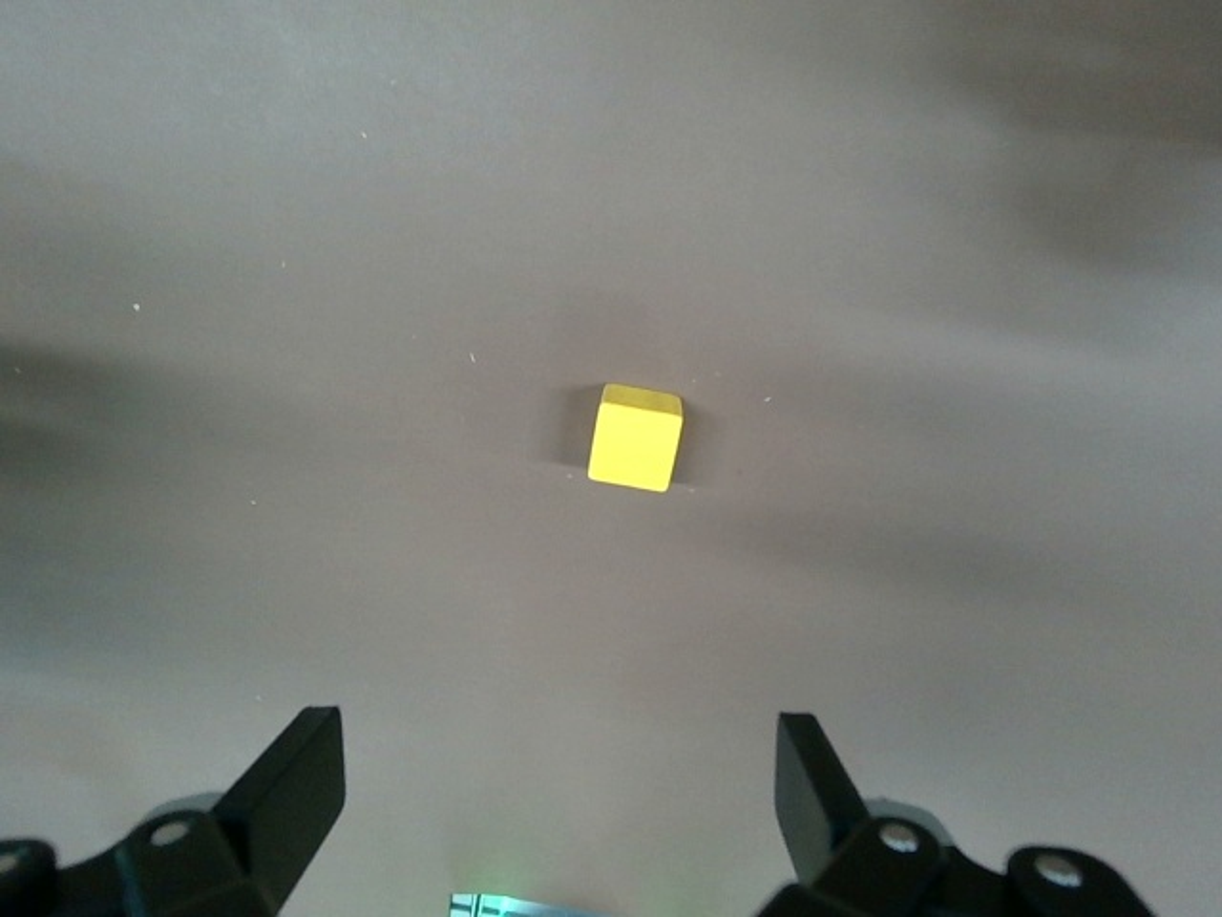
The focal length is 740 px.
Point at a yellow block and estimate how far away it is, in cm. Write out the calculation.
Location: (638, 425)
Edges: (627, 487), (645, 391)
Apparent span = √((645 - 627)² + (487 - 391)²) = 98 px
Actual span ≈ 6.1 cm
Distance from the camera = focal length × actual span / apparent span = 740 × 6.1 / 98 = 46.1 cm
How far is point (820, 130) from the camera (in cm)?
42.1
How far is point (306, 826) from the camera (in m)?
0.134
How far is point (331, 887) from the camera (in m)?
0.653
